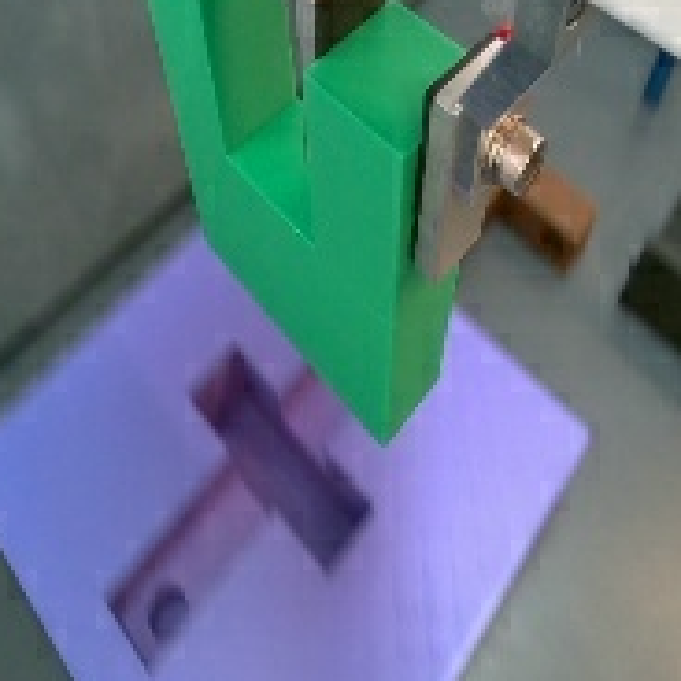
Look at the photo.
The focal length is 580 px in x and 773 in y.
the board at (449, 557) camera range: 0.274 meters
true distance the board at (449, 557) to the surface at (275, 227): 0.153 meters
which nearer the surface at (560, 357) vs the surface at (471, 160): the surface at (471, 160)
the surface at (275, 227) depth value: 0.188 meters
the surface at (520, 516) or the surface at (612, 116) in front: the surface at (520, 516)
